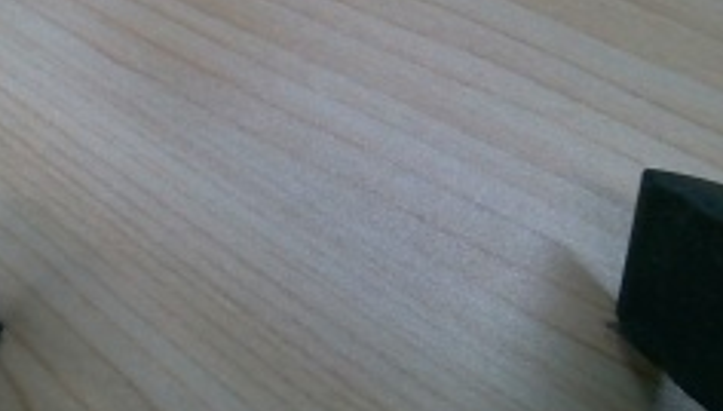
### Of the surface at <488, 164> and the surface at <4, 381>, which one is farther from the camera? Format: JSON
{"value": "surface at <488, 164>"}

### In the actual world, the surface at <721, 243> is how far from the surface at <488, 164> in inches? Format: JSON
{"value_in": 1.7}

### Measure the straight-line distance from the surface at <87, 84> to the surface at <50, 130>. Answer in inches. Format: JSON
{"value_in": 0.4}

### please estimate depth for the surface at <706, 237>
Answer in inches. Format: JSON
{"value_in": 3.2}

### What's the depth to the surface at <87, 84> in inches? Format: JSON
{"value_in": 4.3}

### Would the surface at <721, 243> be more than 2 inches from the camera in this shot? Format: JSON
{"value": true}

